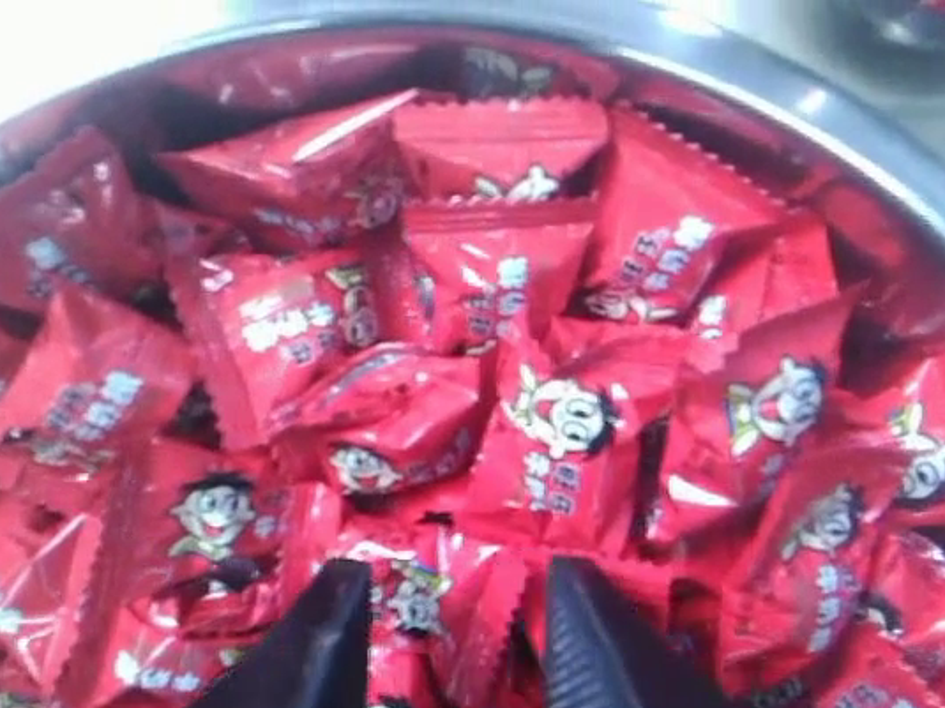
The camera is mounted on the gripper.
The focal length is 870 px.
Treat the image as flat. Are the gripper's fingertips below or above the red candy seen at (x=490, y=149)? The gripper's fingertips appear below the red candy seen at (x=490, y=149) in the image.
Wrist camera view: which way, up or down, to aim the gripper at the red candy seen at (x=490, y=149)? That's a move up.
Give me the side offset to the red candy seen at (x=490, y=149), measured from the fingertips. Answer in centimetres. Roughly 0.4 centimeters right.
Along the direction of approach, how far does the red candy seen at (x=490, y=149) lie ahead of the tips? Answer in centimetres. I'd say 2.5 centimeters.
